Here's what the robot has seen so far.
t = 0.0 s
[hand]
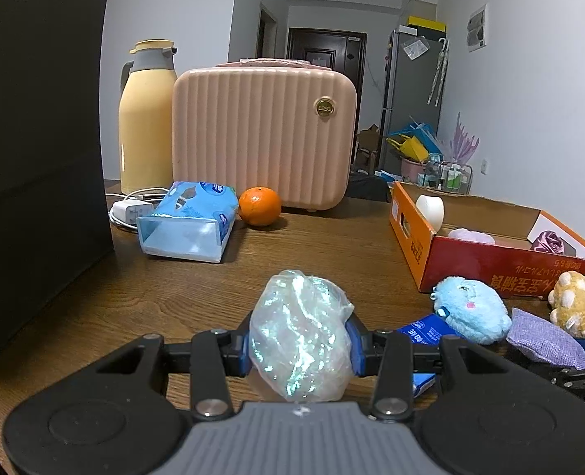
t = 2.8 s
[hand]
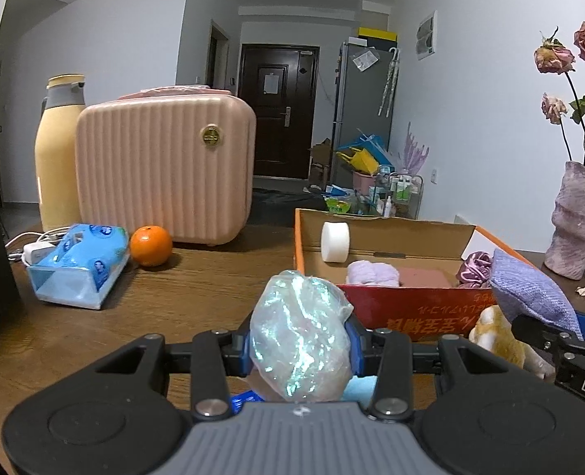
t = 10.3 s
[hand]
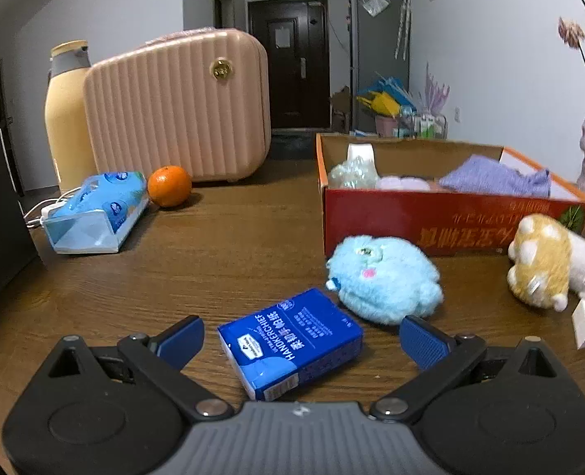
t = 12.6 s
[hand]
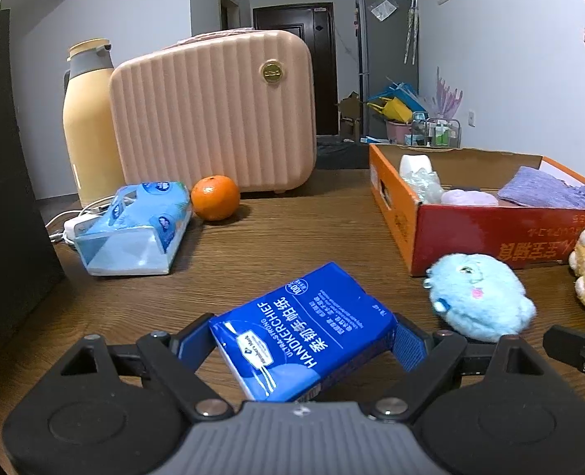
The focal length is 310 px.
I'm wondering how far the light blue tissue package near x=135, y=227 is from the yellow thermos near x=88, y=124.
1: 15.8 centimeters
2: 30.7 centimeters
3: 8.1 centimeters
2
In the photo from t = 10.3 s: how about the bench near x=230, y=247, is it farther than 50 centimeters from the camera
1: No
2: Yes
1
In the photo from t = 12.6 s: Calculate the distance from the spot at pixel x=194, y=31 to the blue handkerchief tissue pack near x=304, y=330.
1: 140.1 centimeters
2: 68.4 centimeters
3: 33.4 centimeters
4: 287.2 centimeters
4
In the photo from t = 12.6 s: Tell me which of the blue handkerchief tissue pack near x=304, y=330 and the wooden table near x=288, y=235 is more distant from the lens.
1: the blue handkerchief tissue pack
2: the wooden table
2
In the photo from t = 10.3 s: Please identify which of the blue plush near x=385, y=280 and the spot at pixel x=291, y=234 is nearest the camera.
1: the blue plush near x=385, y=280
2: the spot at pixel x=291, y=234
1
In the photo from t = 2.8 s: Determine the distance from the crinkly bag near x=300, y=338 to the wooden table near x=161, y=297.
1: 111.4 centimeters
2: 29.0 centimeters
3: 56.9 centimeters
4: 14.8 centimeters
2
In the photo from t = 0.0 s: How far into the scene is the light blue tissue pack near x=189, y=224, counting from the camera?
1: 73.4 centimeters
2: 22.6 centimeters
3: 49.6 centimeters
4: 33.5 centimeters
4
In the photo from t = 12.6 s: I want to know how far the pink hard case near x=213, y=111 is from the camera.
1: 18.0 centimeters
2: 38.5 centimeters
2
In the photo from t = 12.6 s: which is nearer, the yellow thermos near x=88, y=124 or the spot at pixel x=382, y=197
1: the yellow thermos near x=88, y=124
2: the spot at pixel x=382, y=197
2
